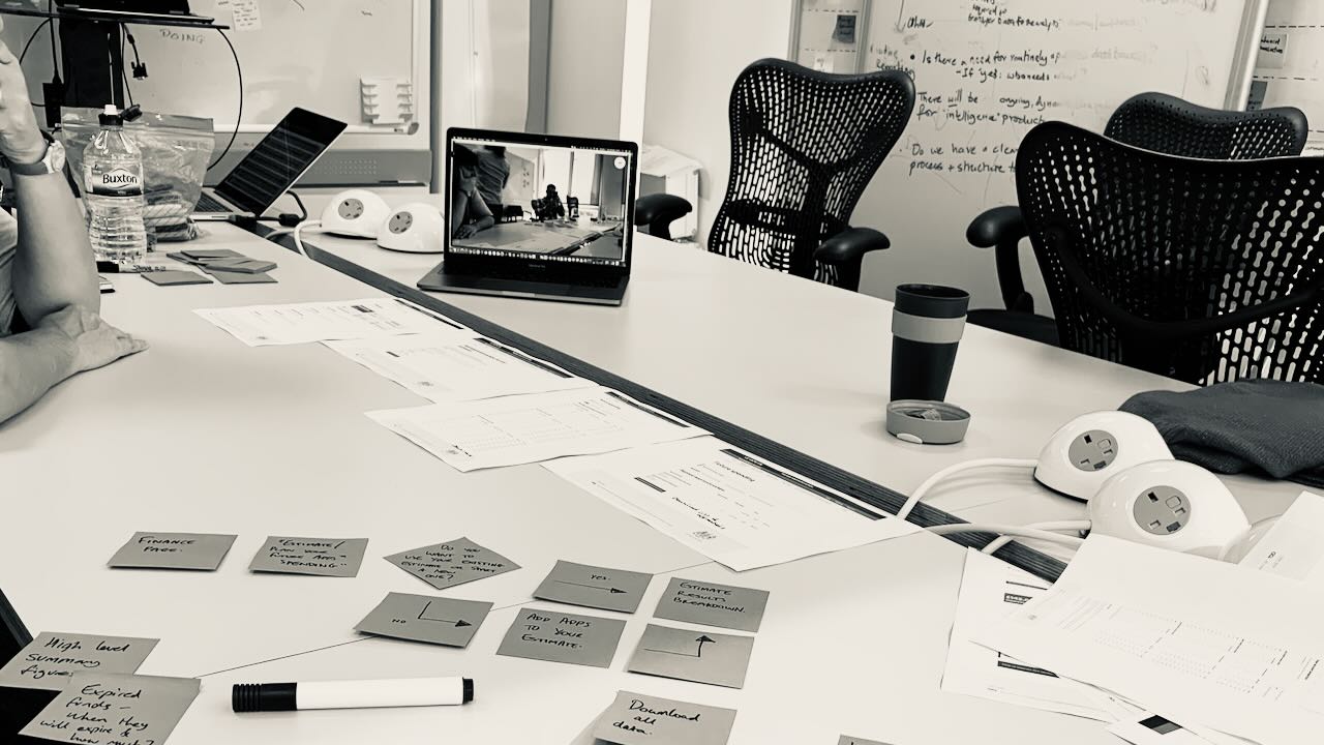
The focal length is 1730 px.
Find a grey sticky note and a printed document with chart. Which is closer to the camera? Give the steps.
Grey sticky note: pixel (116, 710), depth ≈ 105.9 cm
Printed document with chart: pixel (728, 501), depth ≈ 134.3 cm
Depths: 105.9 < 134.3
Answer: grey sticky note
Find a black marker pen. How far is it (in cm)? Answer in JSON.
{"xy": [353, 693], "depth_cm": 107.6}
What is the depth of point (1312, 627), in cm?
117.6
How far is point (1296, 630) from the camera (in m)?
1.174
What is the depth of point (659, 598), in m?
1.199
